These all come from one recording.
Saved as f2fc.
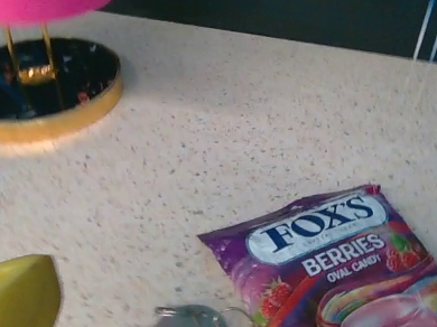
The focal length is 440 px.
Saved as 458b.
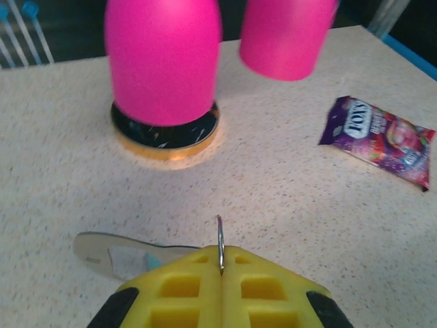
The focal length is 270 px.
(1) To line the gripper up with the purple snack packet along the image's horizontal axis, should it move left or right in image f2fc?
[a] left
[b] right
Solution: [b] right
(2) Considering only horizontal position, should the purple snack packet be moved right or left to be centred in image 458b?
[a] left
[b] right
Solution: [a] left
